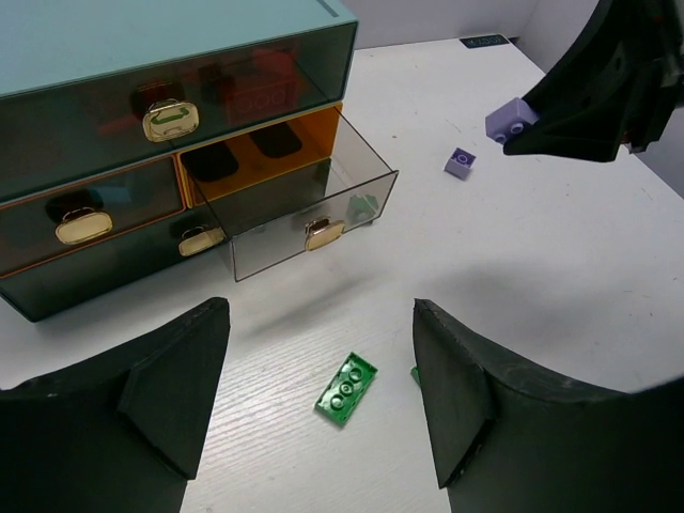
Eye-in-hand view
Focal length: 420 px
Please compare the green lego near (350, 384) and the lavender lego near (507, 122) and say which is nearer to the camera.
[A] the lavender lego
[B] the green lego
[A]
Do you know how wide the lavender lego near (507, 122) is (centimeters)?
2.3 centimeters
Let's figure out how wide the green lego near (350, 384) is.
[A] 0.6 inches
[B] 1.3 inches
[B]
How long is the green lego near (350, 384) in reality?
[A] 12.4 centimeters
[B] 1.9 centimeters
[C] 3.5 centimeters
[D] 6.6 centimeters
[D]
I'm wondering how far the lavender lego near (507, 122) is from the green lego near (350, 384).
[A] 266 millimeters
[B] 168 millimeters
[A]
